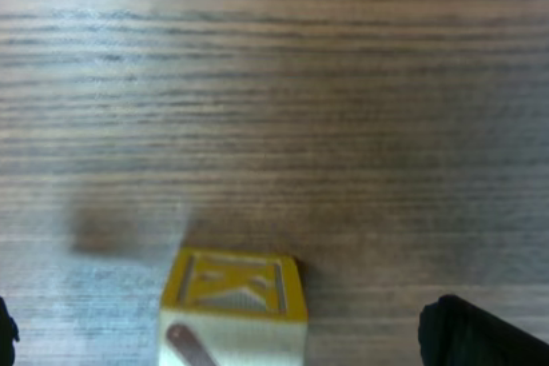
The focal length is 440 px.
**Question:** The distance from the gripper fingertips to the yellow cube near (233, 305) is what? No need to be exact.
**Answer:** ~0.01 m.

